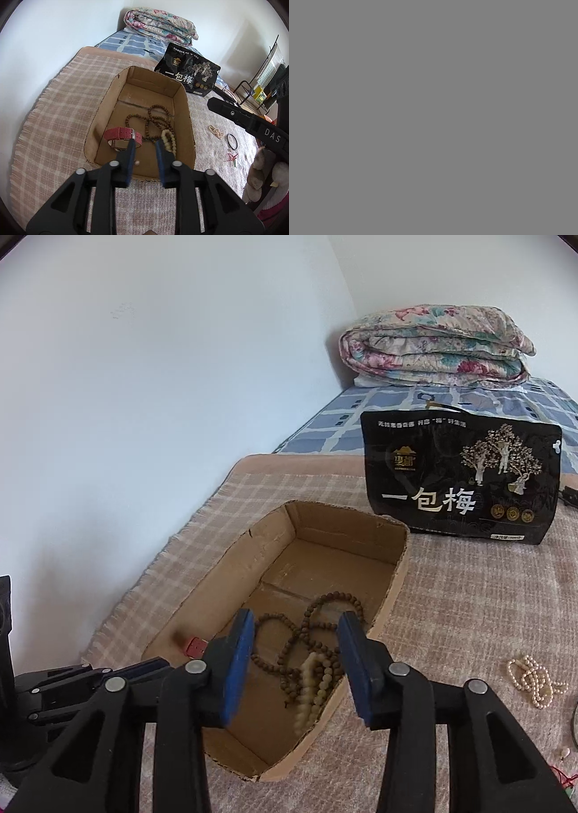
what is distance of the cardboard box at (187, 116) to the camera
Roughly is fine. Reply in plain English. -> The camera sees the cardboard box at (187, 116) at a depth of 23 centimetres.
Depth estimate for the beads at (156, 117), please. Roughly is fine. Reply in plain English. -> Along the camera's viewing axis, the beads at (156, 117) is 27 centimetres out.
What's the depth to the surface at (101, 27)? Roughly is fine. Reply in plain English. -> The surface at (101, 27) appears at a camera distance of 48 centimetres.
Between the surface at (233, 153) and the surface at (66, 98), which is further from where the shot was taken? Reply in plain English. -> From the camera's viewpoint, the farther of the surface at (66, 98) and the surface at (233, 153) is the surface at (233, 153).
